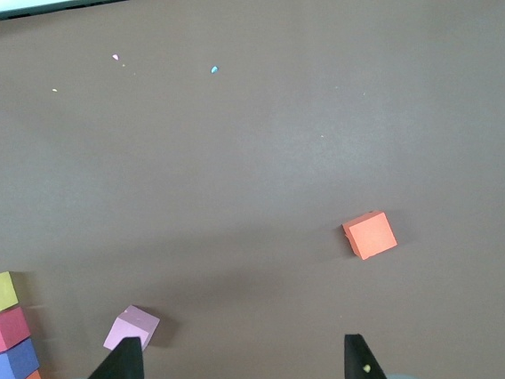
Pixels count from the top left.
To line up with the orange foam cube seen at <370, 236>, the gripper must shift right.
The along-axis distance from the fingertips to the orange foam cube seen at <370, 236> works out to 0.391 m.
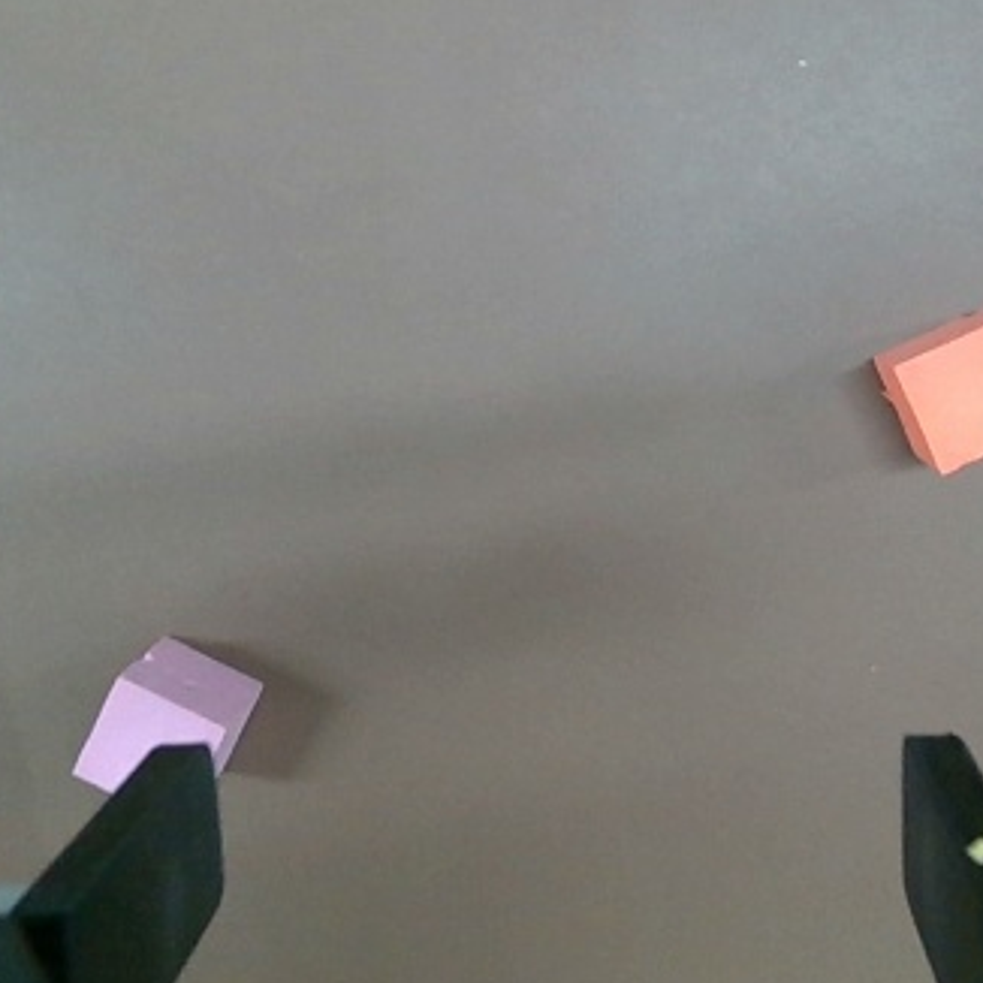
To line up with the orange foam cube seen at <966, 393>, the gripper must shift right.
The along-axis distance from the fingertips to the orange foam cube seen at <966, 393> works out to 0.398 m.
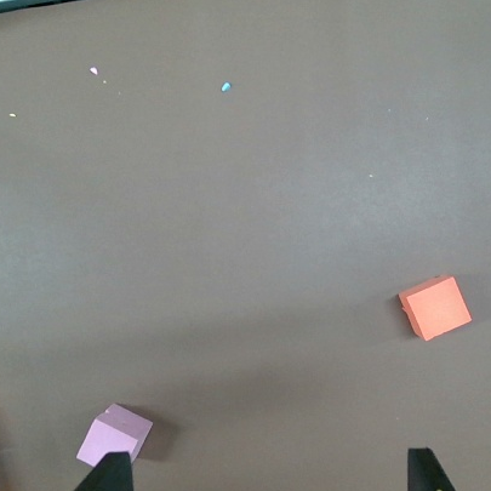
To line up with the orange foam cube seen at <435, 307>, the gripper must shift right.
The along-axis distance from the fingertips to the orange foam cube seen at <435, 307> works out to 0.400 m.
